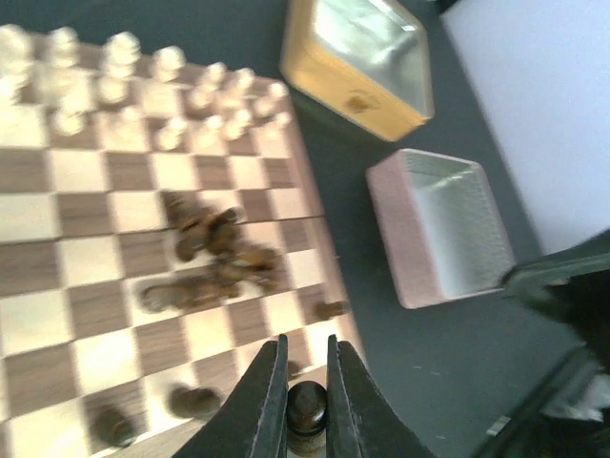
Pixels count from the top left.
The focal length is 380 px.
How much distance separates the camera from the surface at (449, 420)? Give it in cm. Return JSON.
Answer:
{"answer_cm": 38.9}
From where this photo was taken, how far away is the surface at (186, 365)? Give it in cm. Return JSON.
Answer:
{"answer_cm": 23.3}
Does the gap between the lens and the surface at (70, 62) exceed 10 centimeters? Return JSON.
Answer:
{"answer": true}
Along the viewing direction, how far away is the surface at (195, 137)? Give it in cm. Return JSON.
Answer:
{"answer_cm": 28.8}
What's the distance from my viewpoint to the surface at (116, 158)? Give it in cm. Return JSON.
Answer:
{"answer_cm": 24.9}
